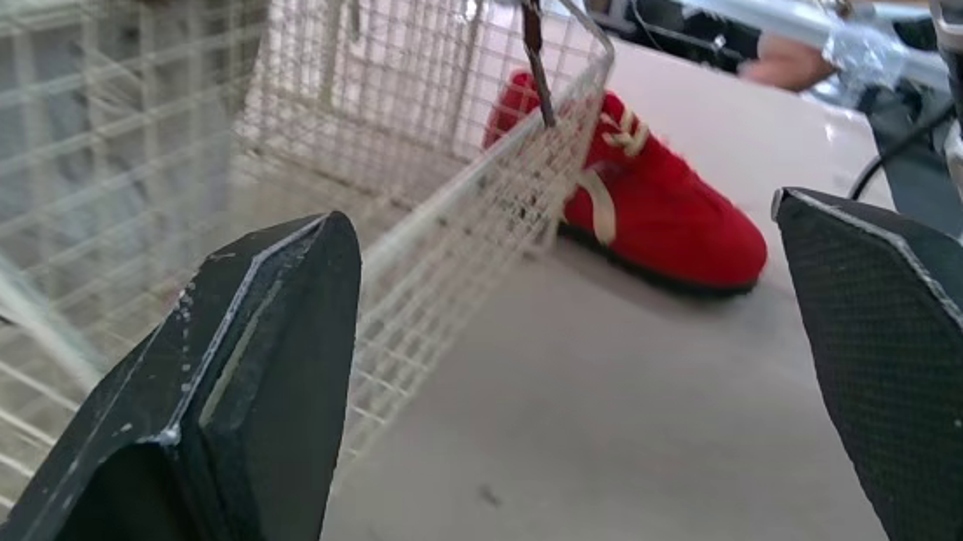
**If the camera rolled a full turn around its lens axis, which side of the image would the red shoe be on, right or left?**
right

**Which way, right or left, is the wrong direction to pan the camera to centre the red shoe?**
left

